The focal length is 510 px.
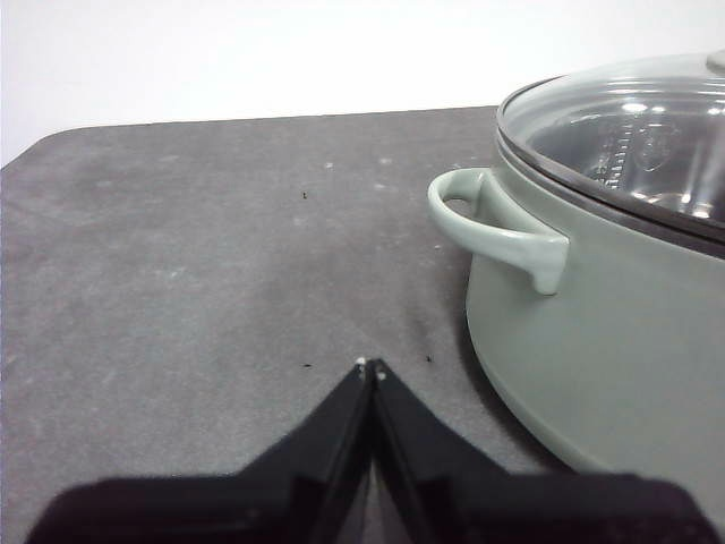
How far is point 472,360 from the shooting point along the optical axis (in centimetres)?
29.8

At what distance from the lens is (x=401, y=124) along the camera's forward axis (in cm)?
66.0

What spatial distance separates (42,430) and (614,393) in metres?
0.271

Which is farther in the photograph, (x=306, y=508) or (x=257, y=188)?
(x=257, y=188)

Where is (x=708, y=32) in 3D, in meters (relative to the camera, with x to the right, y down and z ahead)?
(0.474, -0.338, 0.721)

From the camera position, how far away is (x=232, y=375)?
294 mm

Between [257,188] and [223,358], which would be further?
[257,188]

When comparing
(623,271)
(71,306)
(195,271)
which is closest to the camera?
(623,271)

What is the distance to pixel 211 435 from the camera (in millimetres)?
259

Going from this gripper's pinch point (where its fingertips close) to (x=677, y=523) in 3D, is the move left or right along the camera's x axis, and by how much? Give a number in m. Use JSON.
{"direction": "right", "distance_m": 0.031}

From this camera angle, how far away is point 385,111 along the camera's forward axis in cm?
72.7

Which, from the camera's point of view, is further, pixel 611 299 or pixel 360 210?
pixel 360 210

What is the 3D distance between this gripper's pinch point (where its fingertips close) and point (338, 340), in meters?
0.186

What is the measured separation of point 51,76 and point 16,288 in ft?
1.351

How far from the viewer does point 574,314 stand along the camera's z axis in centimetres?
19.1

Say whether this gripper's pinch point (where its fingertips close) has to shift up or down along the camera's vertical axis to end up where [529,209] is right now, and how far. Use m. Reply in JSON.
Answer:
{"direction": "up", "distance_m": 0.052}

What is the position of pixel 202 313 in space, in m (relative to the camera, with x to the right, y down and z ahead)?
(-0.113, 0.027, 0.343)

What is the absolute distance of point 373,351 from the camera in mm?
307

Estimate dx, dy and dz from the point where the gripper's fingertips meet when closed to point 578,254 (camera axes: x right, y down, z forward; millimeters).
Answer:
(73, -33, 49)

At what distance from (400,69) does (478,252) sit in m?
0.576

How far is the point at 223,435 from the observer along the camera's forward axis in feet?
0.849

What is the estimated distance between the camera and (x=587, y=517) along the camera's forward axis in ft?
0.171

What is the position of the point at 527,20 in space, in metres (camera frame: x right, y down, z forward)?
(0.207, -0.334, 0.686)

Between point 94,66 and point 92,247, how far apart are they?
1.173 ft

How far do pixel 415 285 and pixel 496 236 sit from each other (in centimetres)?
17.9

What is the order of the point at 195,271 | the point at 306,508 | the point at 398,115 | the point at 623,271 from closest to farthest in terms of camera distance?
the point at 306,508
the point at 623,271
the point at 195,271
the point at 398,115

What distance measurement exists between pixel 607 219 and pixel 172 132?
62.2 cm
